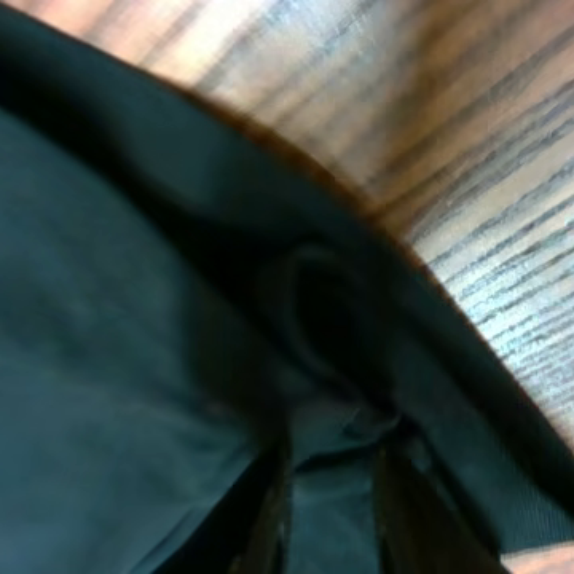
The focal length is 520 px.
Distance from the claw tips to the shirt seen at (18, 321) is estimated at 8.2 centimeters.
